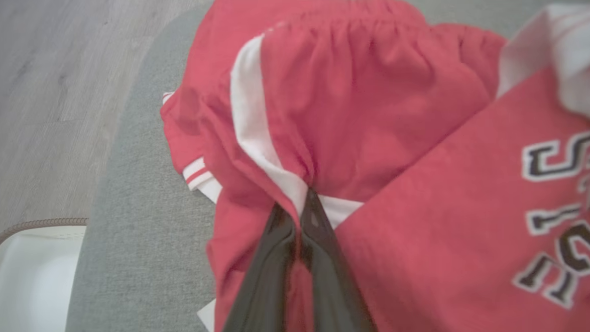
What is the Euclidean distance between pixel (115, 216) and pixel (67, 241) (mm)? about 381 mm
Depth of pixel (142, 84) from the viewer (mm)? about 198 mm
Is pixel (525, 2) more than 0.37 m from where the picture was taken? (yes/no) no
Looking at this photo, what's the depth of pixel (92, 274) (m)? about 0.138 m
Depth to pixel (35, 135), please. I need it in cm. about 62.5 cm
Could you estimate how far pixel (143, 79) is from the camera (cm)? about 20.1 cm
